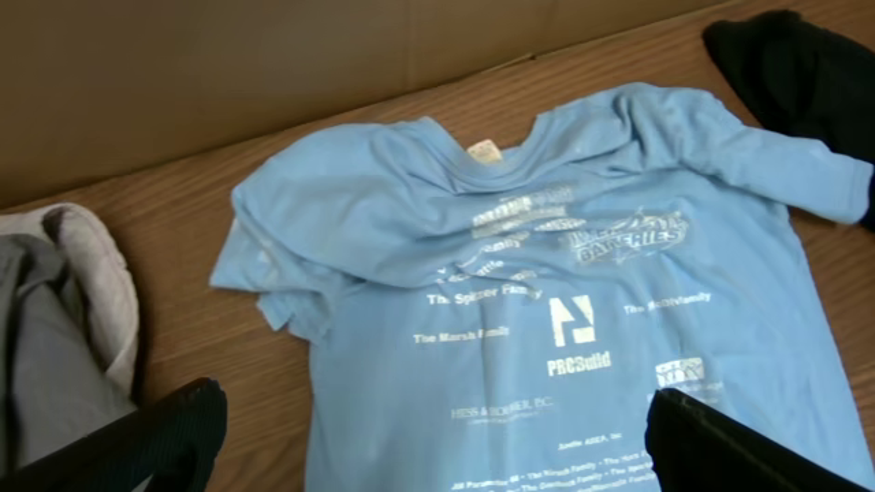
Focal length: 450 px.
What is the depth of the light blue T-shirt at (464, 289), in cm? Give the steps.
Physical size ~ 49.7 cm
Endpoints: (252, 291), (814, 286)
Apparent size = sqrt((814 - 252)**2 + (291 - 286)**2) = 562 px
Distance = focal length * physical size / apparent size = 450 * 49.7 / 562 = 39.8 cm
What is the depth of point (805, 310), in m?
0.402
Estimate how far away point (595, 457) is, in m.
0.360
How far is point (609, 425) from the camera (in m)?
0.366
